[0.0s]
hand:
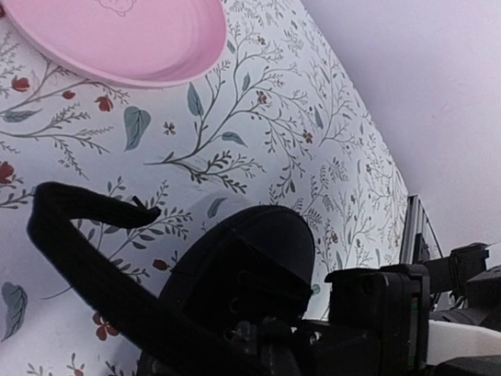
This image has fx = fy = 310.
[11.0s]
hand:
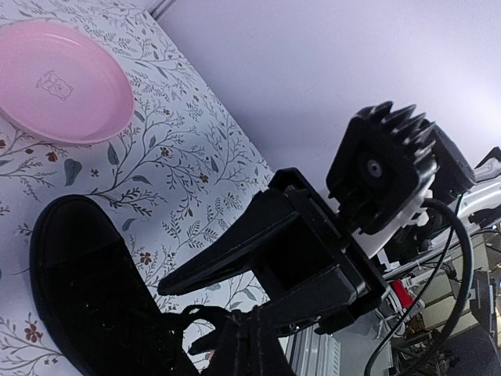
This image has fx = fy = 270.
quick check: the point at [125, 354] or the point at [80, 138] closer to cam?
point at [125, 354]
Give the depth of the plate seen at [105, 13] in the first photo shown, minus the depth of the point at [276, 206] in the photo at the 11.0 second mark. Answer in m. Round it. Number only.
0.05
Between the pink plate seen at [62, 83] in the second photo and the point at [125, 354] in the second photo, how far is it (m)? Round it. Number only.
0.29
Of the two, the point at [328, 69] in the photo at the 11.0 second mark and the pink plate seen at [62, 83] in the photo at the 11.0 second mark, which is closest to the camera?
pink plate seen at [62, 83] in the photo at the 11.0 second mark
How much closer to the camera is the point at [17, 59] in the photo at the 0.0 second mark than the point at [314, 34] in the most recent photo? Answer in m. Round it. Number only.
0.40
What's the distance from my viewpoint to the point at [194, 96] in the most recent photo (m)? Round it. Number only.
0.52
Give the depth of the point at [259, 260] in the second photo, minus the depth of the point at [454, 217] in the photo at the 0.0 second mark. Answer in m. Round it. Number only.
-0.46
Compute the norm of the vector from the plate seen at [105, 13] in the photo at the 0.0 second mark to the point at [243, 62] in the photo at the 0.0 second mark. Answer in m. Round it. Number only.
0.15
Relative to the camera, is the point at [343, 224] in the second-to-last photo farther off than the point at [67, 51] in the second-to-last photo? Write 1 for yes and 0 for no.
1
